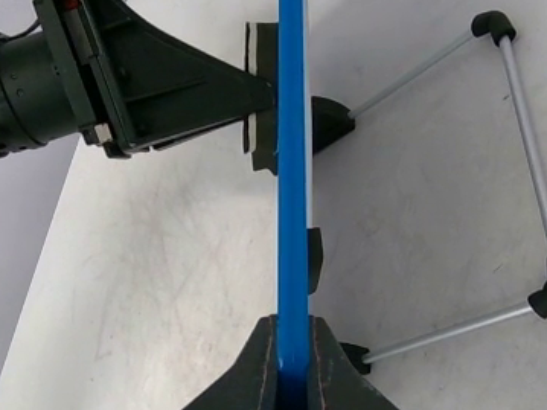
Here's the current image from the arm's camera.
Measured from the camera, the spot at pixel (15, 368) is 68.1 centimeters away.
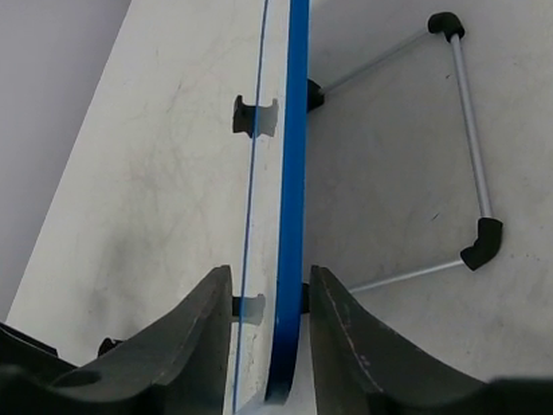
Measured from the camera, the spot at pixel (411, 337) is 26.0 centimeters away.
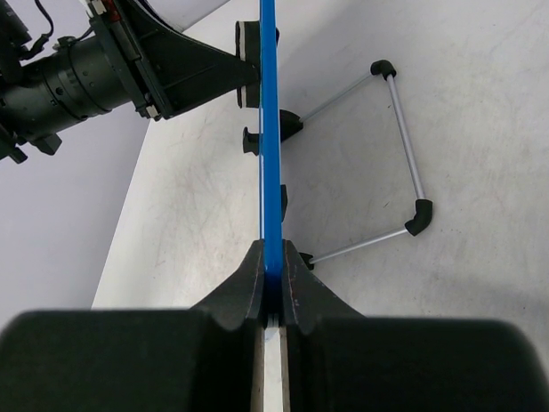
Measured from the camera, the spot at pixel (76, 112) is 29.3 centimeters away.
